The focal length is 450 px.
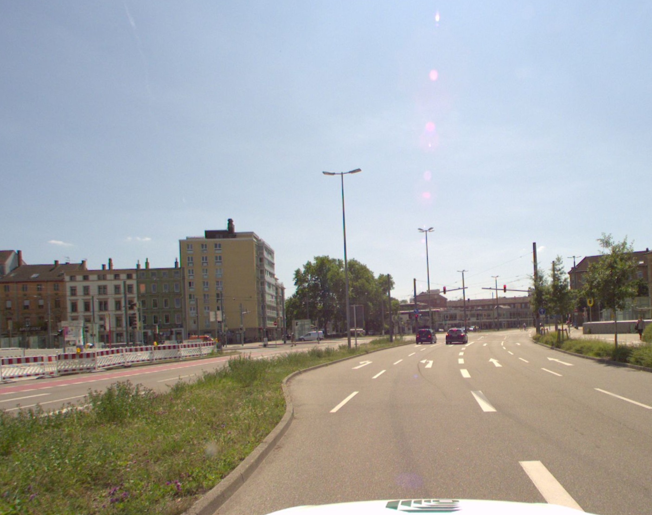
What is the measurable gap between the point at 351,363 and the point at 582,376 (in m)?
11.4

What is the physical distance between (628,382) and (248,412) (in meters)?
9.55

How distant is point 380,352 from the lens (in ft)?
101

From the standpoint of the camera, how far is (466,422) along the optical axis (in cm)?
669

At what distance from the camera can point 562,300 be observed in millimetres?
28640

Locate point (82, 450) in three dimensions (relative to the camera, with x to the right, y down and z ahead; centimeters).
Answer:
(-237, 191, 479)

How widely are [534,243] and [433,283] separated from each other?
1230 cm

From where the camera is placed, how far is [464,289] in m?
49.6

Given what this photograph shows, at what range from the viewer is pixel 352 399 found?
9944mm

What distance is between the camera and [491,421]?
6.63 m

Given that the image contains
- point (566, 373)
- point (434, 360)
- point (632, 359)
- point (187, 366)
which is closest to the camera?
point (566, 373)

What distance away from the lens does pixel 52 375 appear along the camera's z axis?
2383 cm

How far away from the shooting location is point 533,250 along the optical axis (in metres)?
48.1

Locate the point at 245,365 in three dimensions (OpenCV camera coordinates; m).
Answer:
(-2.63, 3.65, 15.69)

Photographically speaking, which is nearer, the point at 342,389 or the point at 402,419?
the point at 402,419

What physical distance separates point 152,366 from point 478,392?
2309cm

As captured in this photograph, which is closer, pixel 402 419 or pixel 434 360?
pixel 402 419

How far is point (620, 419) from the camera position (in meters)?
6.25

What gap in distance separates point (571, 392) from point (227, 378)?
1066cm

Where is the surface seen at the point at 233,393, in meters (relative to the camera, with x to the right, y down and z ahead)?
(-2.22, 3.34, 11.44)

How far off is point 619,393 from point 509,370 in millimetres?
6457

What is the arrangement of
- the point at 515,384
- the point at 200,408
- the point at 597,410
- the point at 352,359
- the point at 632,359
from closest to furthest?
the point at 597,410 < the point at 200,408 < the point at 515,384 < the point at 632,359 < the point at 352,359

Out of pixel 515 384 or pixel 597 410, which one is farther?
pixel 515 384
